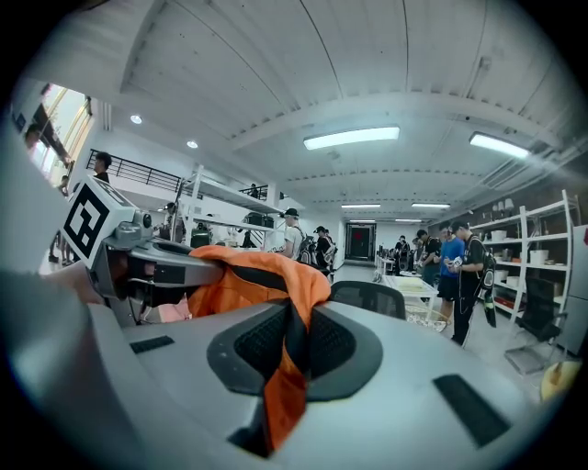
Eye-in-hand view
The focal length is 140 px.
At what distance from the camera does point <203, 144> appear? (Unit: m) Around 1.994 meters
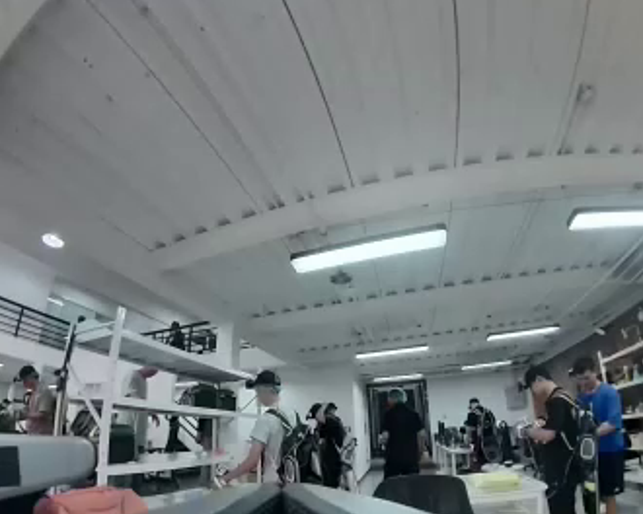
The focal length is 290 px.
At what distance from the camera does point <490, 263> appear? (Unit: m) Around 3.269 meters
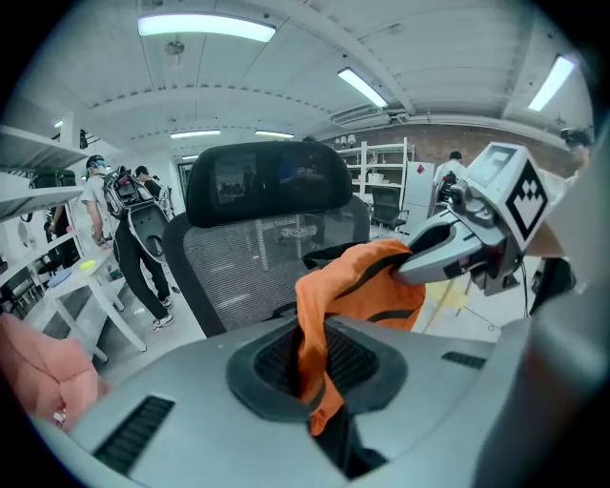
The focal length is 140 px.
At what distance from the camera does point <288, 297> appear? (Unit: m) Around 0.374 meters
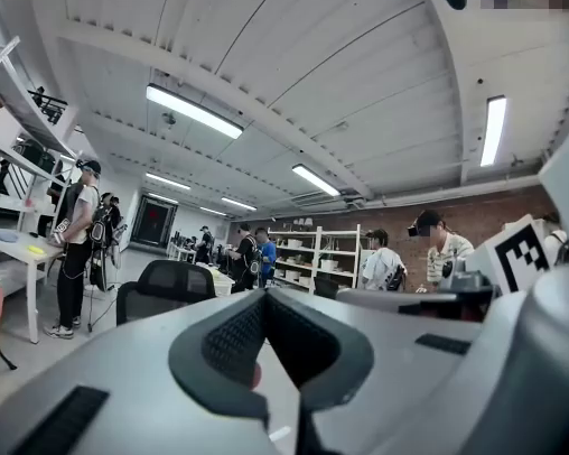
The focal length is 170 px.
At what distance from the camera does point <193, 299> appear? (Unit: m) Around 0.684 meters
